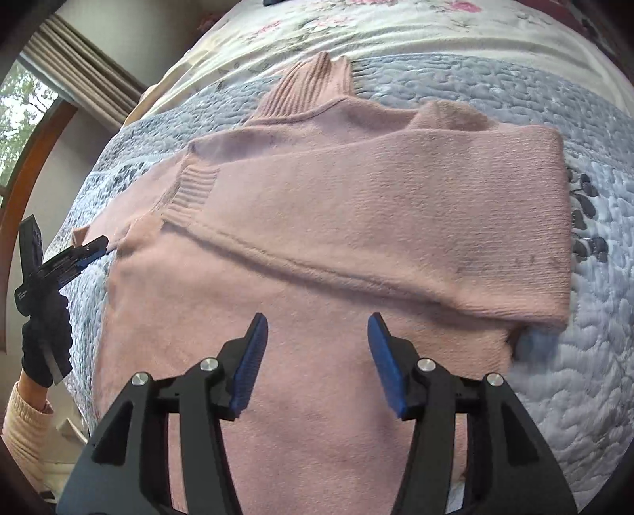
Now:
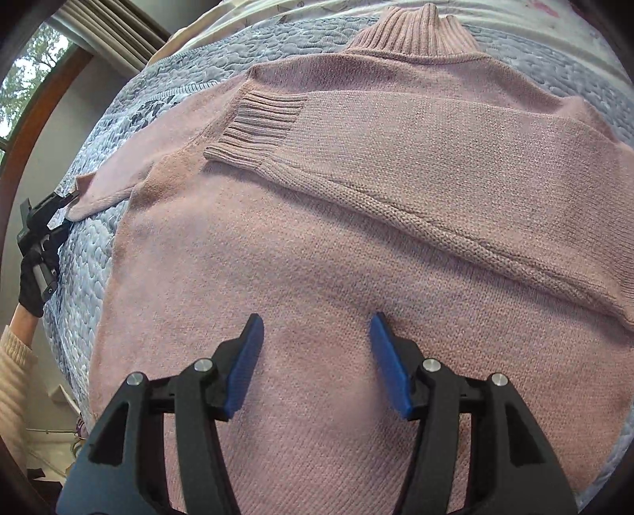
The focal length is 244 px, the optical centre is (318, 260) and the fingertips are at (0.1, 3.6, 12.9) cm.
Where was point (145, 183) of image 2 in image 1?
[127, 238]
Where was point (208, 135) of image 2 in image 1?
[164, 201]
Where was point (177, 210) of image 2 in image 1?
[146, 258]
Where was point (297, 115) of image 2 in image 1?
[212, 184]
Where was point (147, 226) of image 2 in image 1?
[129, 269]
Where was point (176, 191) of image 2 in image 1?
[145, 244]
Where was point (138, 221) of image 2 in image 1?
[123, 267]
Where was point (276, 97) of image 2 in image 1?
[202, 170]
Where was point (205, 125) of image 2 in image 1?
[162, 193]
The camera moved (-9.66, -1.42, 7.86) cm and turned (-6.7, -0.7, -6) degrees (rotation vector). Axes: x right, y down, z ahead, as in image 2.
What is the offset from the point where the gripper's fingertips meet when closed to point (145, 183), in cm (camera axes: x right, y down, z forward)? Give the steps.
Match in image 1: (127, 238)
Lens distortion: too large to triangulate
Estimated depth ~ 18.6 cm
Right of the camera ~ -16.9 cm
Down from the camera ~ -7.6 cm
Offset = (right, down, depth) - fingertips = (-16.9, -7.6, 18.6) - (0.1, 3.6, 12.9) = (-17.0, -11.2, 5.7) cm
Would closing now pinch that exact spot? no
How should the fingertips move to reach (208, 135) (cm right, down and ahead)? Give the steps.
Match in image 1: (164, 201)
Lens distortion: too large to triangulate
Estimated depth ~ 20.5 cm
Right of the camera ~ -11.2 cm
Down from the camera ~ -12.7 cm
Offset = (right, down, depth) - fingertips = (-11.2, -12.7, 20.5) - (0.1, 3.6, 12.9) = (-11.3, -16.3, 7.6) cm
Would closing now pinch that exact spot? no
